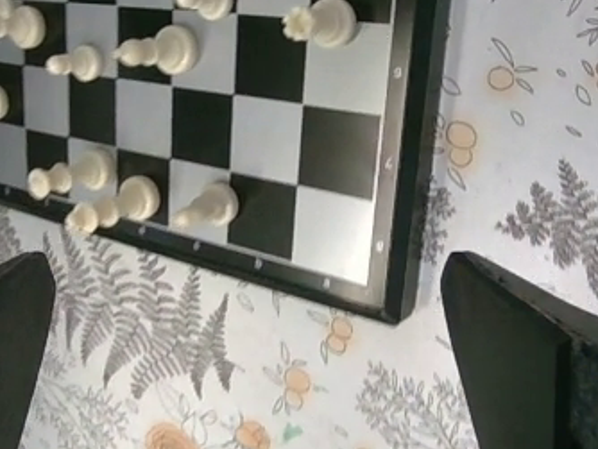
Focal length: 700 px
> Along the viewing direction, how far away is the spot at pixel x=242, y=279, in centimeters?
Its depth is about 29.8 centimeters.
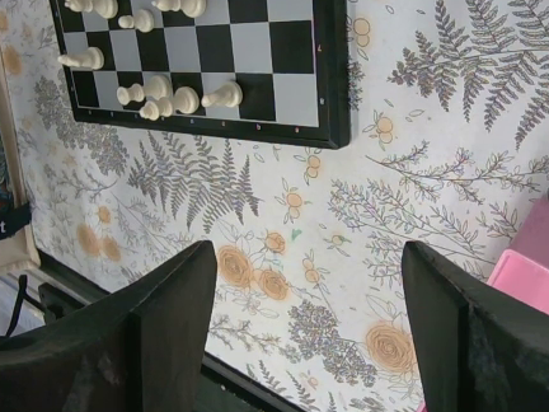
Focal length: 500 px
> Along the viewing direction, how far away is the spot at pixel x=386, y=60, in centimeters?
Its depth is about 28.7 centimeters.
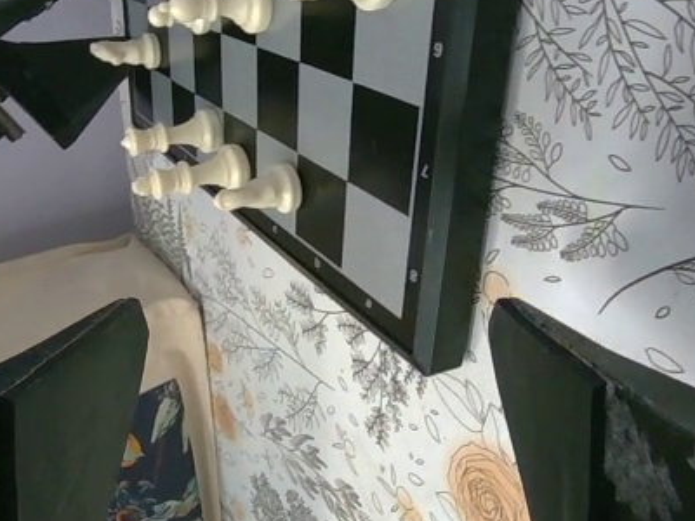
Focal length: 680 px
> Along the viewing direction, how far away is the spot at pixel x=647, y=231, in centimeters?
Its depth is about 14.9 centimeters.
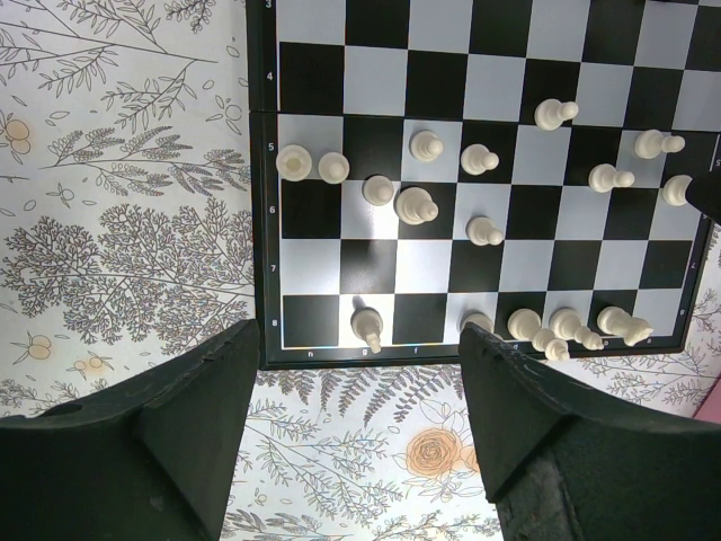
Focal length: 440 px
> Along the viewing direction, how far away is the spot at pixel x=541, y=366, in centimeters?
Its depth is about 10.1 centimeters.
